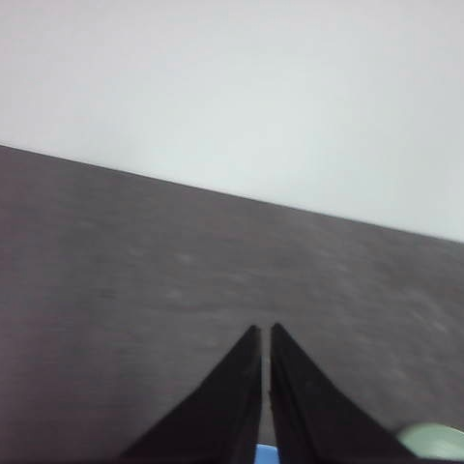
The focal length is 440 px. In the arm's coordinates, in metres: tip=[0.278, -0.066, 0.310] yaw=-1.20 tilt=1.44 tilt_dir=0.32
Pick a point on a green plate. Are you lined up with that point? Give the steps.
Green plate: at (427, 440)
Going straight down, the gripper lands: below the image
Error right in the image: about 0.281 m
Error up in the image: about 0.220 m
Image right, in the arm's axes = (cos(yaw), sin(yaw)) = (cos(-1.20), sin(-1.20)) = (0.362, -0.932)
Image up, in the arm's axes = (-sin(yaw), cos(yaw)) = (0.932, 0.362)
Move = error right * image right + error up * image up = 0.281 * (0.362, -0.932) + 0.220 * (0.932, 0.362) = (0.307, -0.182) m
New position = tip + move = (0.278, -0.066) + (0.307, -0.182) = (0.585, -0.248) m
Distance to move = sqrt(0.307^2 + (-0.182)^2) = 0.357 m
Lined up (within 0.02 m)? 0.357 >= 0.02, so no
